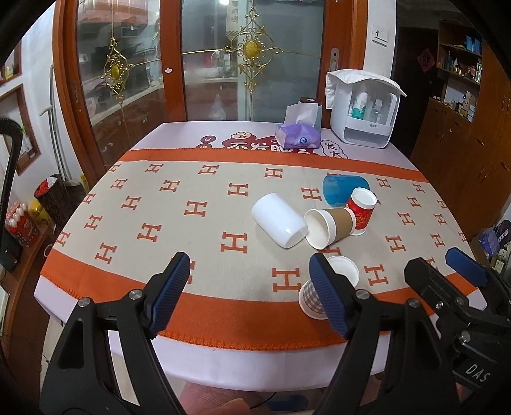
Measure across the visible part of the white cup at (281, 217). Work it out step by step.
True span ≈ 6.1 cm
Edge pixels: (266, 233), (291, 208)
Apparent span = √((291 - 266)² + (233 - 208)²) = 35 px
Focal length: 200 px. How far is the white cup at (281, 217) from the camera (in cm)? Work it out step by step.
Depth = focal length · true span / apparent span = 200 · 6.1 / 35 = 34.9 cm
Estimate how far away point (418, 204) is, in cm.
43.4
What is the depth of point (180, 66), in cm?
66.5
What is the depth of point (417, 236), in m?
0.349
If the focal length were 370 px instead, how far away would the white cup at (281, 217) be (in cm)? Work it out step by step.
Depth = focal length · true span / apparent span = 370 · 6.1 / 35 = 64.5 cm
